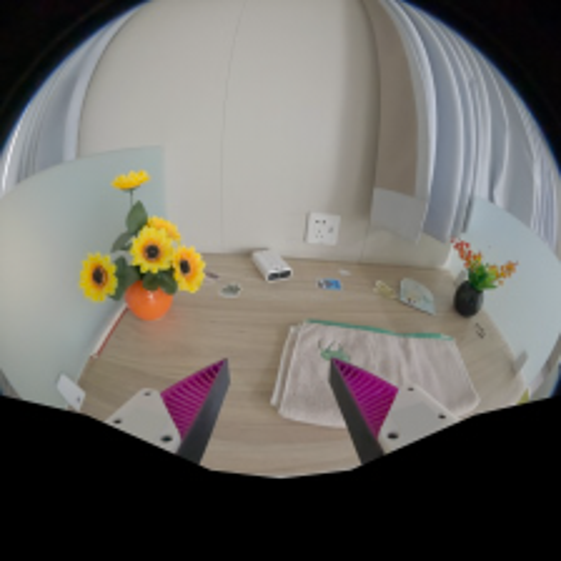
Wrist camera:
the spot at pixel (254, 249) → the spot at pixel (331, 459) length (millimeters):
540
the spot at pixel (427, 359) → the spot at pixel (361, 214) length (millimeters):
416
the spot at pixel (419, 394) → the spot at pixel (164, 356) length (millimeters):
354
the spot at pixel (316, 271) camera depth (millimeters):
577
depth of the spot at pixel (427, 359) (millimeters):
312
camera range to the spot at pixel (164, 356) (millimeters):
309
